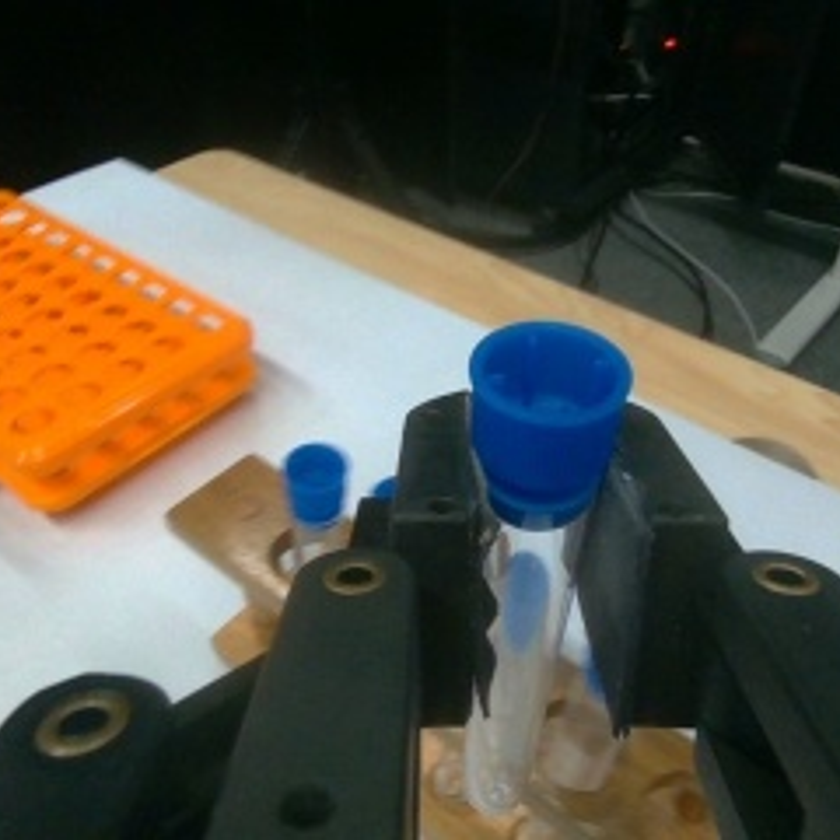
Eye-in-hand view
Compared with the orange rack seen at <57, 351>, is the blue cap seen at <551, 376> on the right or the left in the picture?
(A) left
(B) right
(B) right
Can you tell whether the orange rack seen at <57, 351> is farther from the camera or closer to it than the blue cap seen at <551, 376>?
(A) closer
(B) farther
(B) farther
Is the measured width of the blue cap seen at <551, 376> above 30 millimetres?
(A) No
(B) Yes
(A) No
